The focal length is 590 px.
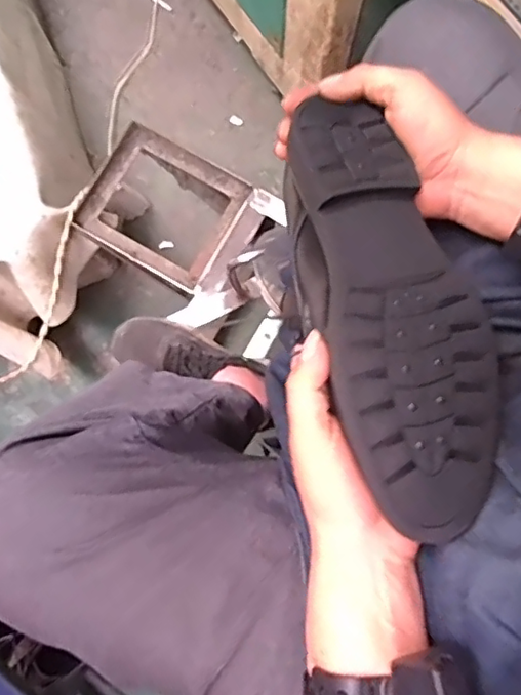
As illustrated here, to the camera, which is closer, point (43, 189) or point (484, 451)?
point (484, 451)

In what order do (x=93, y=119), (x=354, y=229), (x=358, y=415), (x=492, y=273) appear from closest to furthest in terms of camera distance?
(x=358, y=415), (x=354, y=229), (x=492, y=273), (x=93, y=119)

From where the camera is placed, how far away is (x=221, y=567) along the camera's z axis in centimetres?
37.6

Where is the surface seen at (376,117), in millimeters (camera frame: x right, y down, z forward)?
(79, -157, 387)

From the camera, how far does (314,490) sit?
0.336 metres

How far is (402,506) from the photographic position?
319 mm

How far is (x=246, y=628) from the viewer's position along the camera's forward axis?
0.372 meters

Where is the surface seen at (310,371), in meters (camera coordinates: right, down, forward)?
(0.028, 0.013, 0.337)

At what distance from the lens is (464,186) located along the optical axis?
14.64 inches

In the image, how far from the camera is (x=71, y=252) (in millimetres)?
875

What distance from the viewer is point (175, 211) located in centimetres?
112.8

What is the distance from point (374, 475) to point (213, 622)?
139 mm

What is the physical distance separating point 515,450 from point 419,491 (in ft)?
0.206

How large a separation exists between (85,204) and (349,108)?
0.584m

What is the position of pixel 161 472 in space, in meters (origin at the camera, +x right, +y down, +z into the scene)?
(-0.065, 0.080, 0.396)

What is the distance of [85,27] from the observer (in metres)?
1.163

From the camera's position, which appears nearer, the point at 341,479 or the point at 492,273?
the point at 341,479

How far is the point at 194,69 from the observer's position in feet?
3.822

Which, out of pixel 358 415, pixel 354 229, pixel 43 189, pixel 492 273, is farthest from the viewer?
pixel 43 189

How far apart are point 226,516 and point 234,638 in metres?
0.068

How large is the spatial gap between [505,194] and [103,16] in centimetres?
111.1

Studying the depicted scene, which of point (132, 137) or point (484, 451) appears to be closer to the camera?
point (484, 451)

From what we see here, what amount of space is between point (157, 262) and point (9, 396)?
44.9 cm
